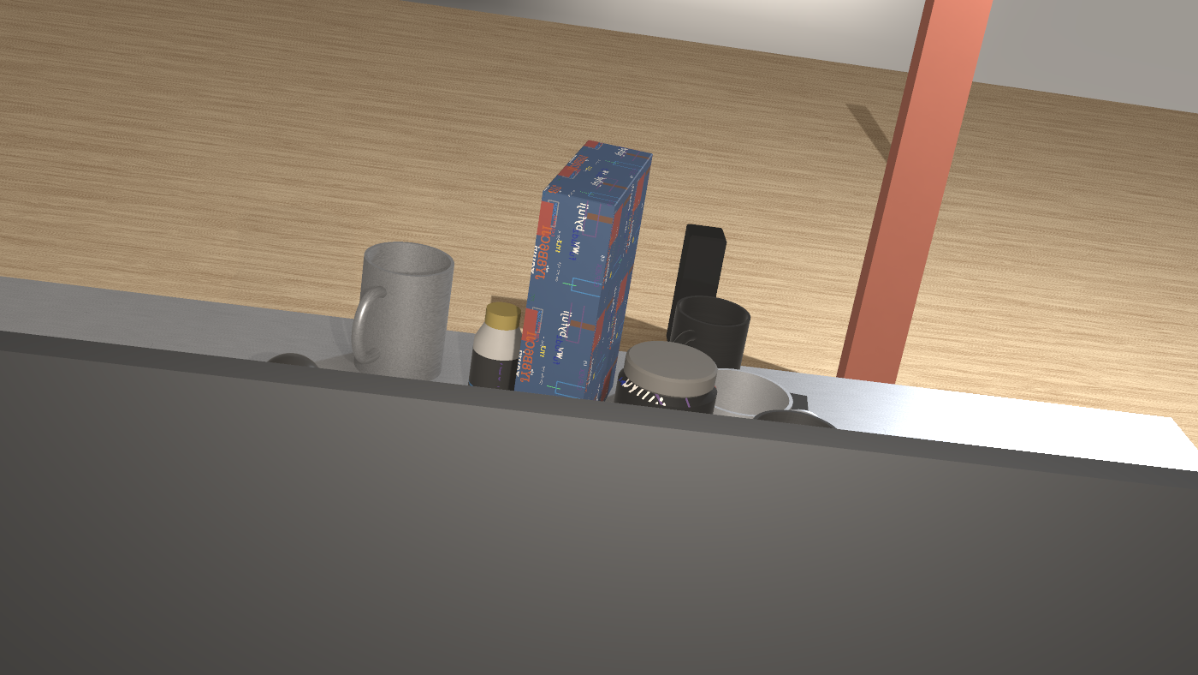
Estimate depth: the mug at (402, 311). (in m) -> Somewhere near 1.34 m.
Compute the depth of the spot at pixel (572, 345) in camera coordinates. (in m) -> The camera is 1.25 m from the spot at pixel (572, 345).
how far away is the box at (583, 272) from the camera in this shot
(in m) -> About 1.22 m from the camera.
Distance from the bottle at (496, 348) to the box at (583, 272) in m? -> I'd say 0.13 m.
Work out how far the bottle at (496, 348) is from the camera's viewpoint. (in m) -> 1.31 m from the camera.
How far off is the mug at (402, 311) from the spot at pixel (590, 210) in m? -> Best guess: 0.23 m.
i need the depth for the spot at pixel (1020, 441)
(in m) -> Somewhere near 1.46 m.
